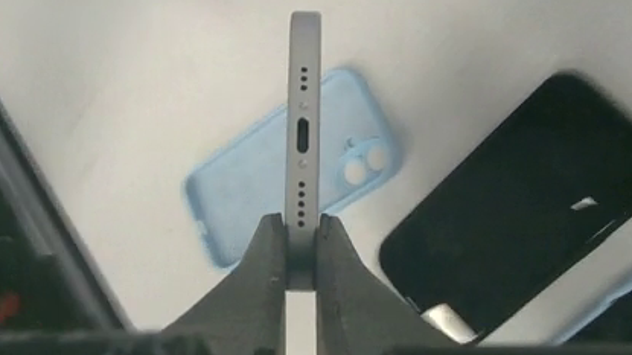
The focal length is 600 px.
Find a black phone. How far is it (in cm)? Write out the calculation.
Location: (567, 168)
Edge pixels: (469, 156), (573, 263)
Span in the image = √((573 - 469)² + (263 - 156)²) = 149 px
True span ≈ 7.4 cm
Depth = focal length × true span / span in the image = 600 × 7.4 / 149 = 29.8 cm
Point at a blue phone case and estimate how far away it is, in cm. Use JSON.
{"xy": [235, 189], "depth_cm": 40.7}
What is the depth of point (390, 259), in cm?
33.8
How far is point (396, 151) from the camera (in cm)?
34.7
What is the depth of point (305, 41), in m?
0.149
